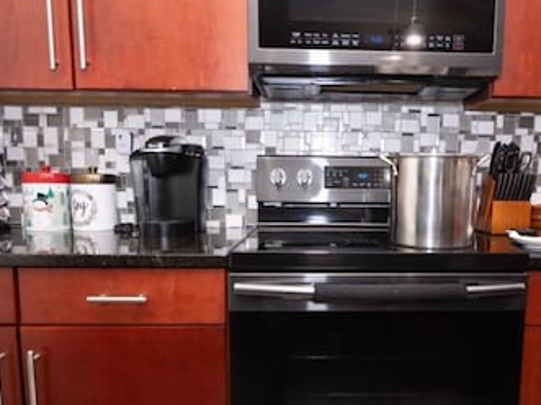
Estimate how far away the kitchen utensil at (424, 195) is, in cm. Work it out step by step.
Endpoints: (381, 159), (481, 160)
True span ≈ 25.8 cm
Span in the image = √((481 − 381)² + (160 − 159)²) = 100 px
Focal length ≈ 470 px
Distance from the camera = focal length × true span / span in the image = 470 × 25.8 / 100 = 121.3 cm
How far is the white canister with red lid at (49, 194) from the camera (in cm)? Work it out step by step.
Endpoints: (46, 166), (46, 231)
True span ≈ 20.5 cm
Span in the image = 231 − 166 = 65 px
Distance from the camera = focal length × true span / span in the image = 470 × 20.5 / 65 = 148.2 cm
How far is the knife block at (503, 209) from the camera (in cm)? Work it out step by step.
Endpoints: (502, 175), (502, 234)
True span ≈ 18.9 cm
Span in the image = 234 − 175 = 59 px
Distance from the camera = focal length × true span / span in the image = 470 × 18.9 / 59 = 150.6 cm
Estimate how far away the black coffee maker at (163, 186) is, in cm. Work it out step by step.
Endpoints: (168, 135), (168, 237)
True span ≈ 31.1 cm
Span in the image = 237 − 135 = 102 px
Distance from the camera = focal length × true span / span in the image = 470 × 31.1 / 102 = 143.3 cm
